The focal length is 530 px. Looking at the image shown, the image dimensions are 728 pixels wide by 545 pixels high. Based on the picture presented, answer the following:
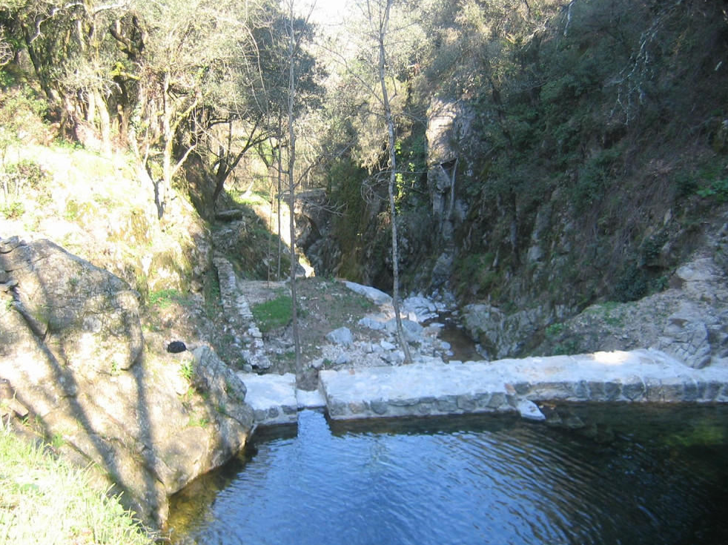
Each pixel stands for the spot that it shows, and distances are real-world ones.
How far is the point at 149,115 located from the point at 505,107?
1400 cm

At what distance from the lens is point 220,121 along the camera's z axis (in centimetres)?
2172

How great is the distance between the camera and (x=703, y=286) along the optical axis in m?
12.5

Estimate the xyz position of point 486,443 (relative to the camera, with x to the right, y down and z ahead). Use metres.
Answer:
(2.12, 2.97, 9.24)

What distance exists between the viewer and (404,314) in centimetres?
2121

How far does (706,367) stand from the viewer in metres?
11.1

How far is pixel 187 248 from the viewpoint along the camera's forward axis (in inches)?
695

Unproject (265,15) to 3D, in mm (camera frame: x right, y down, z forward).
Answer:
(-3684, -9526, 19849)

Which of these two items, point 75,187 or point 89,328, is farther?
point 75,187

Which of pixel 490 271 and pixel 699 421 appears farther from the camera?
pixel 490 271

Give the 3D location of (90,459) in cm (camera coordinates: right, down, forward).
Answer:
(-348, 237, 665)

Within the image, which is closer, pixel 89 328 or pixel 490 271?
pixel 89 328

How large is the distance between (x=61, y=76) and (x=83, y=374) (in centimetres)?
1273

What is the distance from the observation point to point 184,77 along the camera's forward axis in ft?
60.7

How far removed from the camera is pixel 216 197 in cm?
2745

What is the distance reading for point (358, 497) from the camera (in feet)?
25.0

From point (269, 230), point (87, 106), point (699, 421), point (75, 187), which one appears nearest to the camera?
point (699, 421)

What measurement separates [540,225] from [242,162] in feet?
66.1

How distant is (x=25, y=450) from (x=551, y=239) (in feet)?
52.9

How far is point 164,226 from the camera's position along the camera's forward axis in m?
17.3

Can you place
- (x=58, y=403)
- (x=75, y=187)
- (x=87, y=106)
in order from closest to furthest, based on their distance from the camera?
(x=58, y=403)
(x=75, y=187)
(x=87, y=106)

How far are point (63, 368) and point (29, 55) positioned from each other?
1371 centimetres

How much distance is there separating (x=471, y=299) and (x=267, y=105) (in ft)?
35.3
